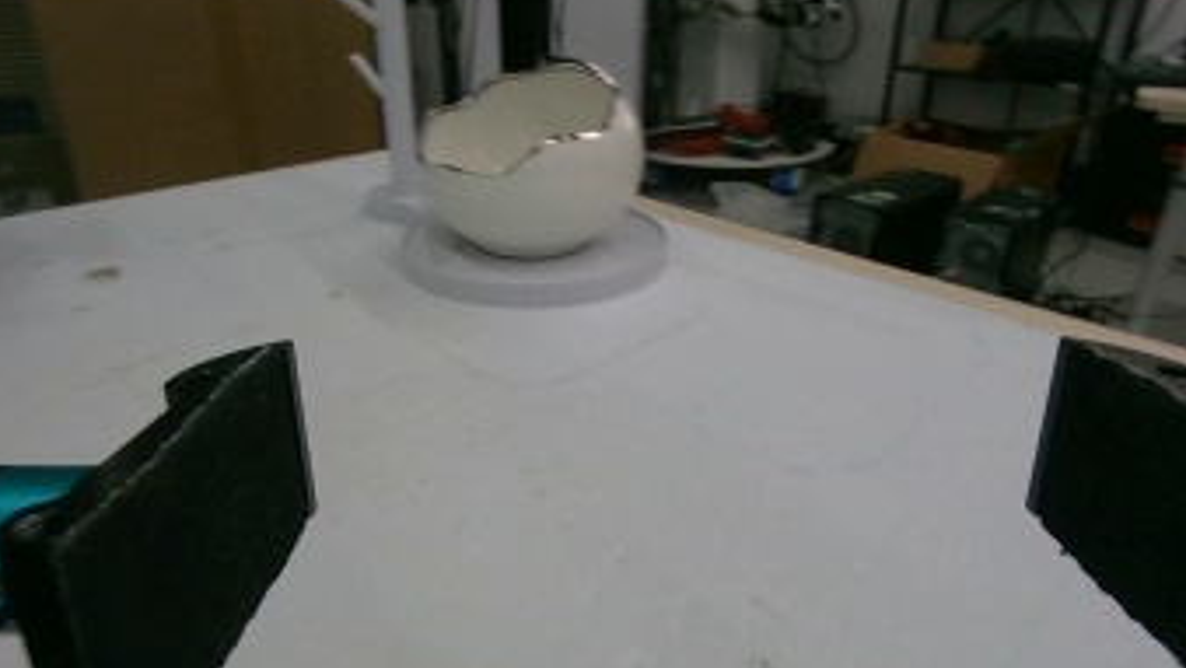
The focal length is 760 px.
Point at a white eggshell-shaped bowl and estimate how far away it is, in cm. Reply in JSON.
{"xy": [519, 201], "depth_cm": 40.8}
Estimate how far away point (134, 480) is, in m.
0.061
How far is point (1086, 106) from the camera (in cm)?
239.8
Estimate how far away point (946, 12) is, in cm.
295.2
